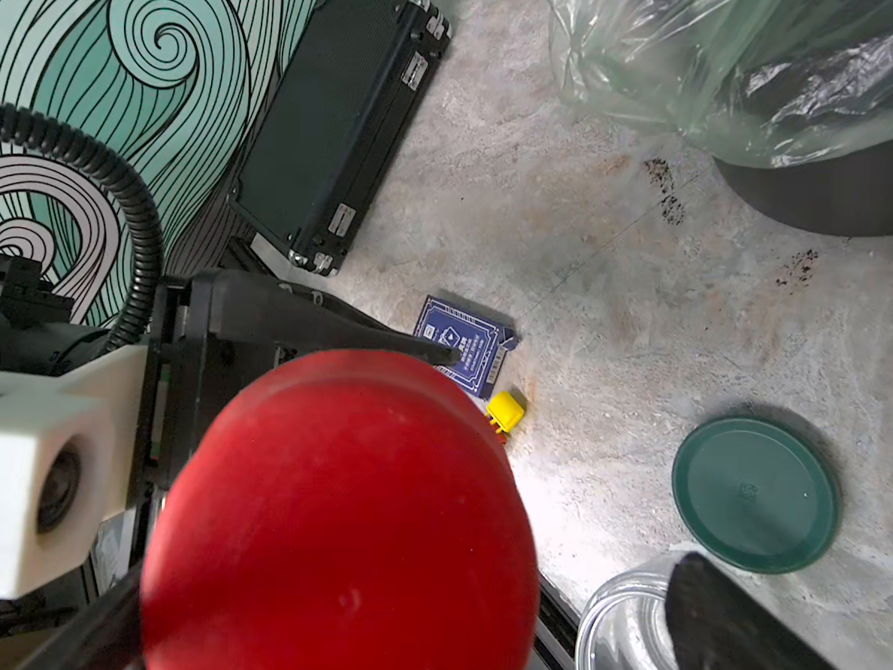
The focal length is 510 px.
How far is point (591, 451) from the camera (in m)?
0.367
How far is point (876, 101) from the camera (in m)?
0.159
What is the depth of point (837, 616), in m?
0.271
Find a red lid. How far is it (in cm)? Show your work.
Pixel: (338, 551)
Endpoints: (147, 550), (535, 550)
Span in pixels = 535 − 147 = 388 px
Physical span ≈ 6.2 cm
Depth = focal length × physical span / span in pixels = 510 × 6.2 / 388 = 8.1 cm
